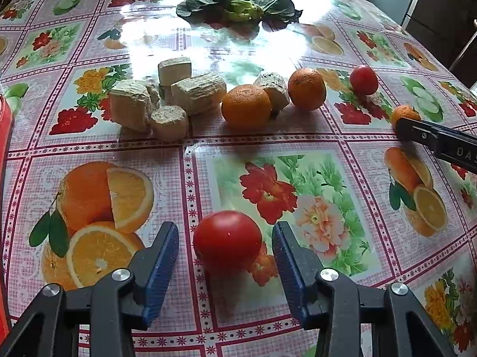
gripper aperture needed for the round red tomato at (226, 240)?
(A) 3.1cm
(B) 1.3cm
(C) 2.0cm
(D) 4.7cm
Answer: (A)
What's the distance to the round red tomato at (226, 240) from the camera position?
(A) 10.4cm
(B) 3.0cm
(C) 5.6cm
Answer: (A)
